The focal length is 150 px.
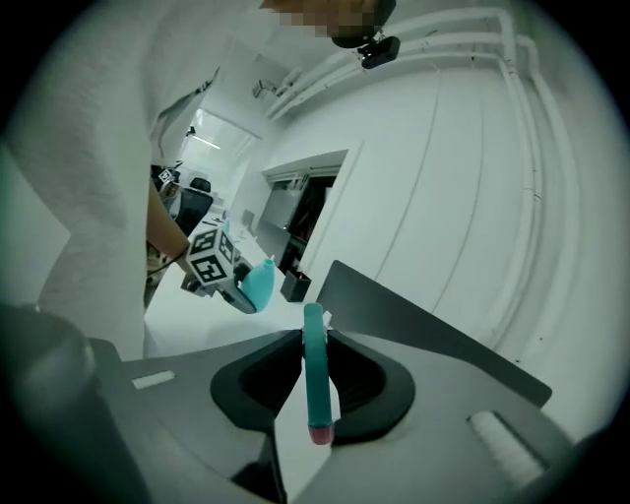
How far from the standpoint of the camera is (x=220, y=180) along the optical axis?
206.0 centimetres

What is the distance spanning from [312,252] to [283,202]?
1326 millimetres

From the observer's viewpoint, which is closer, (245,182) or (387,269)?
(387,269)

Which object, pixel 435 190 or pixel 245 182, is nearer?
pixel 435 190

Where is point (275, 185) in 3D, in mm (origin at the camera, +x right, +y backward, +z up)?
(-695, -2373, 1144)

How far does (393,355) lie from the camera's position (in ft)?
0.196

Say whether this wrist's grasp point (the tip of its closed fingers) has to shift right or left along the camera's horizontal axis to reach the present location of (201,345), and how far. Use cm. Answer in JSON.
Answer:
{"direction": "left", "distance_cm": 24.5}

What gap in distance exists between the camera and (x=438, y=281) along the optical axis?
488mm

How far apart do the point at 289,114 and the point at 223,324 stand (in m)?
3.028

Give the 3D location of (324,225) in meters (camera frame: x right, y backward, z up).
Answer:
(0.057, -0.973, 0.175)

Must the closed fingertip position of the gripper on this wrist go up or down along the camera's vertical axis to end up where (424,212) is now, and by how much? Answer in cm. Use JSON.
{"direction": "up", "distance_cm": 23.1}

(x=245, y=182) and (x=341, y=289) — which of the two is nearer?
(x=341, y=289)

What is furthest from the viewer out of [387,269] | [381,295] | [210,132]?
[210,132]

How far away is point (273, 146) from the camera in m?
2.137

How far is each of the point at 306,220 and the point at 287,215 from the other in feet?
1.005

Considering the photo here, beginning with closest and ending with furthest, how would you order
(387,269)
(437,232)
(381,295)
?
(381,295)
(437,232)
(387,269)

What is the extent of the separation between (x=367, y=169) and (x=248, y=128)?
7.456ft

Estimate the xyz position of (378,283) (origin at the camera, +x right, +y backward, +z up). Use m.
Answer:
(0.188, -0.421, -0.095)

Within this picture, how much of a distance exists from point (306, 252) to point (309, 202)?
2.847 feet

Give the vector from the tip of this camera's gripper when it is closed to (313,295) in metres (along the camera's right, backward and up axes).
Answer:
(-0.004, -0.629, -0.168)

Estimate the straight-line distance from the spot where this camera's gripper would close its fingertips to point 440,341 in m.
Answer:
0.373

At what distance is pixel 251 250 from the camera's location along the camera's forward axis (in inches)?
37.40

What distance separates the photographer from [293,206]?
1.780 m

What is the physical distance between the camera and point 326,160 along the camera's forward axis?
124.5cm

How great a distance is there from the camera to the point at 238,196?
7.400 ft

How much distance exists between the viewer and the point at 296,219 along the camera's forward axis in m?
1.731

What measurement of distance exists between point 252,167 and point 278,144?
572 mm
